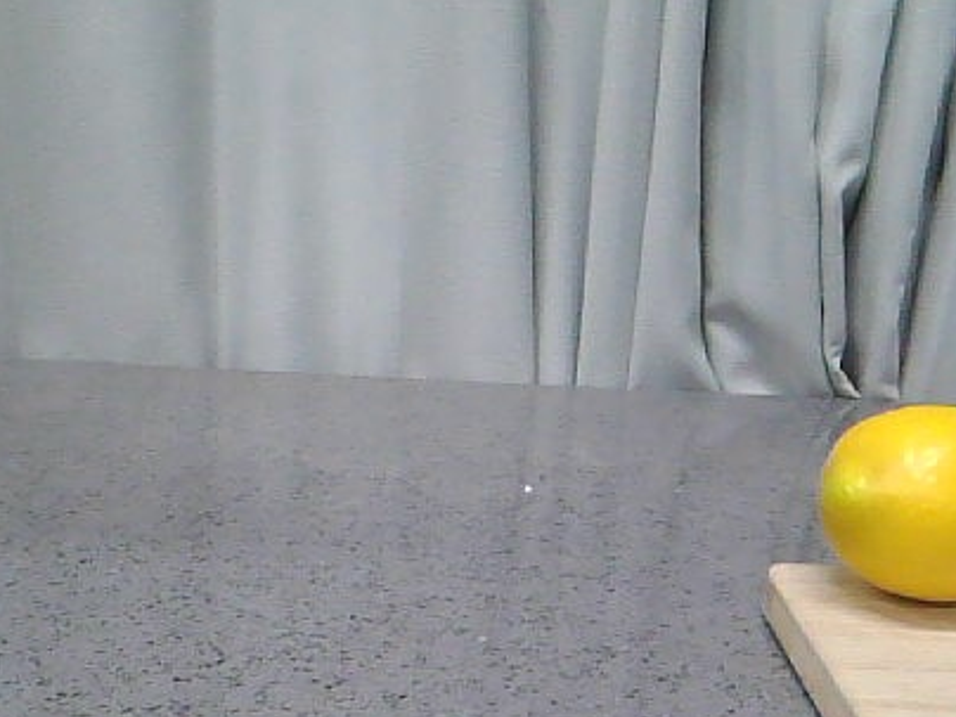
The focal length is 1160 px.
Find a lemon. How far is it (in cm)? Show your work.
Location: (942, 509)
Endpoints: (941, 405), (941, 599)
Size in pixels = 599 - 405 = 194 px
Real size ≈ 6.3 cm
Distance = focal length * real size / size in pixels = 1160 * 6.3 / 194 = 37.7 cm
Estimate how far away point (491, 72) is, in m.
0.676
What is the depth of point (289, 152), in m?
0.696
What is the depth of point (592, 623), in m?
0.407
